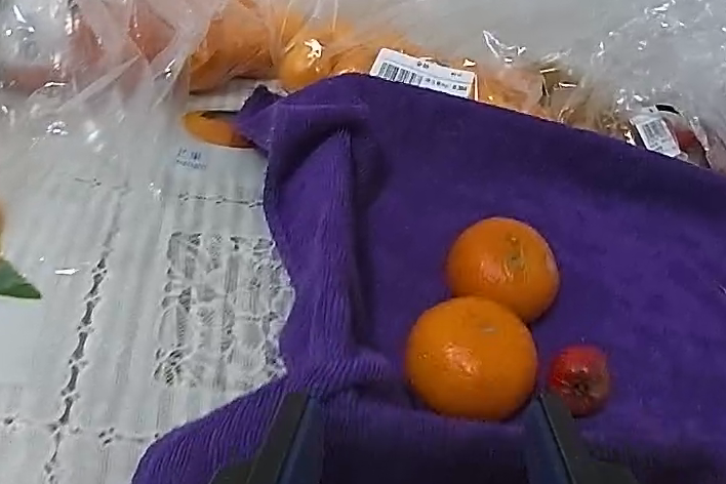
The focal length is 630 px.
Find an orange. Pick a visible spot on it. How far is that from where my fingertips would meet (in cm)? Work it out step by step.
Where the fingertips would meet: at (422, 414), depth ≈ 13.1 cm
Orange: at (471, 355), depth ≈ 18.1 cm
Forward = object depth - fingertip depth = 18.1 - 13.1 = 5.0 cm
Right of the fingertips ≈ 1.4 cm
Down from the fingertips ≈ -0.4 cm
Distance = √(forward² + right² + down²) = √(5.0² + 1.4² + (-0.4)²) = 5.2 cm
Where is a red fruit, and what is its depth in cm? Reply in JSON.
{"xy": [578, 373], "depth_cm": 20.2}
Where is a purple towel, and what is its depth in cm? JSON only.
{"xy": [698, 276], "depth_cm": 30.8}
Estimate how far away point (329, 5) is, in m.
0.35
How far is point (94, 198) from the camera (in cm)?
22.8
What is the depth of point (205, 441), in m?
0.13
